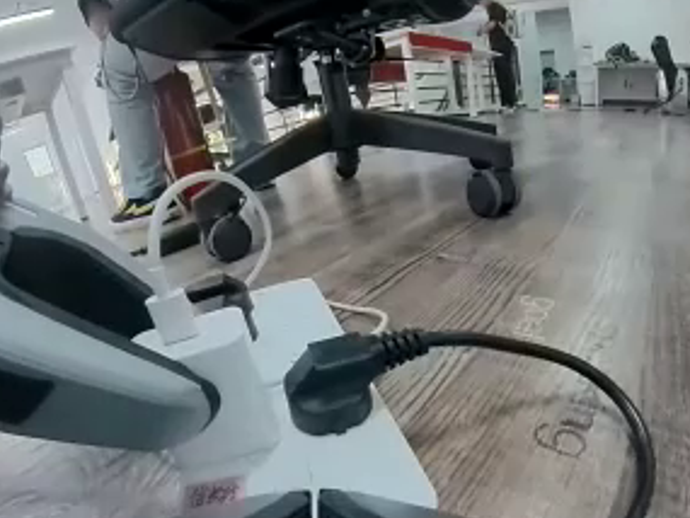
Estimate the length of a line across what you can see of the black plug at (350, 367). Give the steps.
True size ≈ 4.9 cm
Opposite edges: (298, 427), (380, 334)
Apparent size = √((380 − 298)² + (427 − 334)²) = 124 px
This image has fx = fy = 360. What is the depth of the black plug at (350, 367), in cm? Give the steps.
Depth = focal length × true size ÷ apparent size = 360 × 4.9 ÷ 124 = 14.2 cm
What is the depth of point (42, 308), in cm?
8.5
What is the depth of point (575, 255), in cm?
30.2
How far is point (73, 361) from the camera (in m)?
0.083
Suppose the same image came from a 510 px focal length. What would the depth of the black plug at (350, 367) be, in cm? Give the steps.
Depth = focal length × true size ÷ apparent size = 510 × 4.9 ÷ 124 = 20.2 cm
